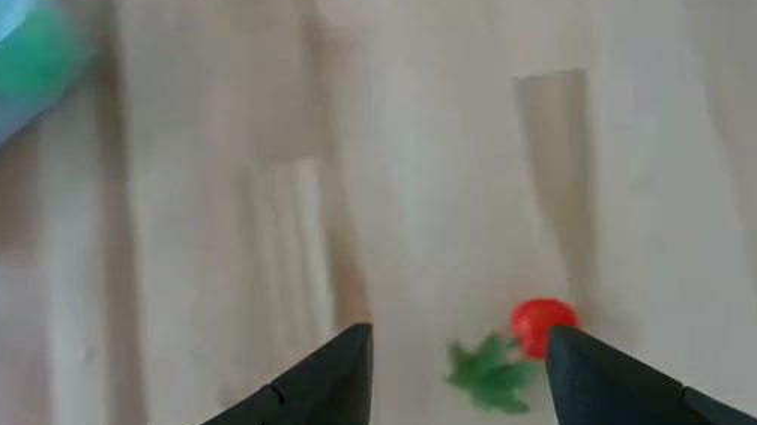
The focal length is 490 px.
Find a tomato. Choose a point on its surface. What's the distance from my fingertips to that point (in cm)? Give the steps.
Where the fingertips would meet: at (470, 349), depth: about 11.0 cm
Tomato: at (544, 313), depth: about 19.8 cm
Ahead = object depth - fingertip depth = 19.8 - 11.0 = 8.8 cm
Right of the fingertips: about 3.8 cm
Down from the fingertips: about 0.1 cm
Total distance = sqrt(ahead^2 + right^2 + down^2) = sqrt(8.8^2 + 3.8^2 + 0.1^2) = 9.6 cm
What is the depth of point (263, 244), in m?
0.217
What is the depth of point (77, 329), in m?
0.219
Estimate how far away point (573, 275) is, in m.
0.207
